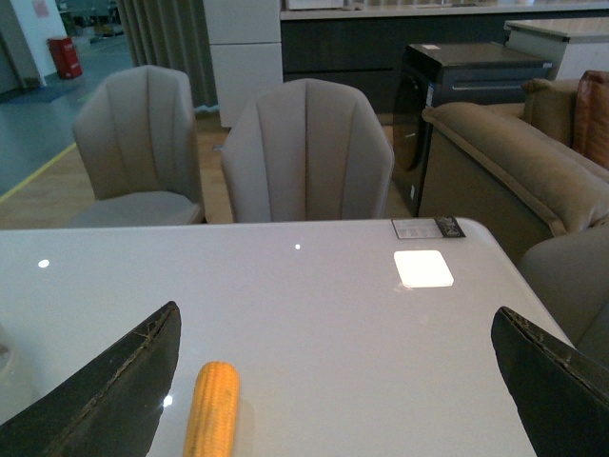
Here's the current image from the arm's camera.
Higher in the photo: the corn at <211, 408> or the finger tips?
In the photo, the finger tips appear higher than the corn at <211, 408>.

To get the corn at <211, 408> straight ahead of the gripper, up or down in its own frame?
Shift down.

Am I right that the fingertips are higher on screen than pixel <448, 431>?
Yes.

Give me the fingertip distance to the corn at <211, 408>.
The corn at <211, 408> is 341 millimeters away.

